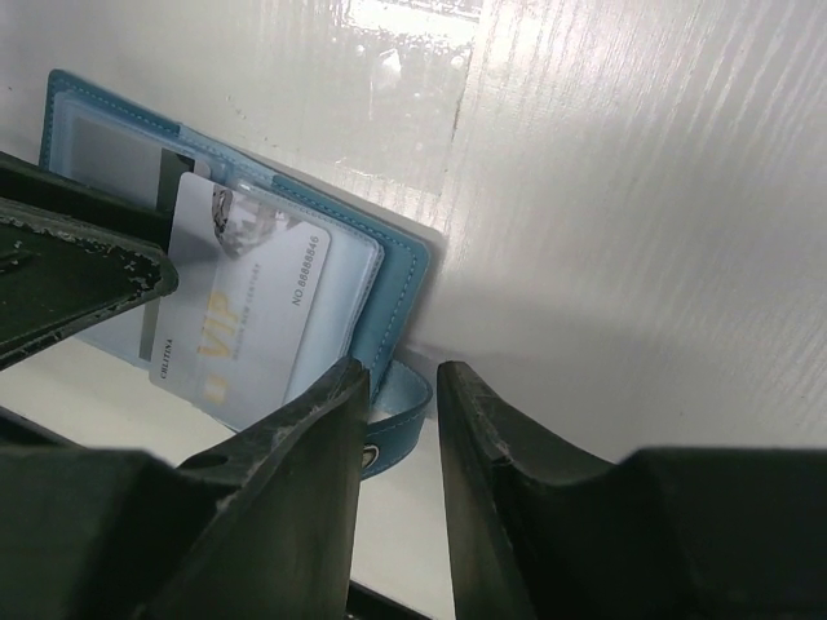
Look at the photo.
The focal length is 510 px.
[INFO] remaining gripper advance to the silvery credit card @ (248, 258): 3.9 cm.
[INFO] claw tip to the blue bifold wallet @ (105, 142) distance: 13.8 cm.
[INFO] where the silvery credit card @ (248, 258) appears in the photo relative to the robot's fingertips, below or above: Above.
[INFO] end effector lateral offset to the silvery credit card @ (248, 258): 5.2 cm left.
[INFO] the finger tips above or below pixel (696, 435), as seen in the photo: Above.
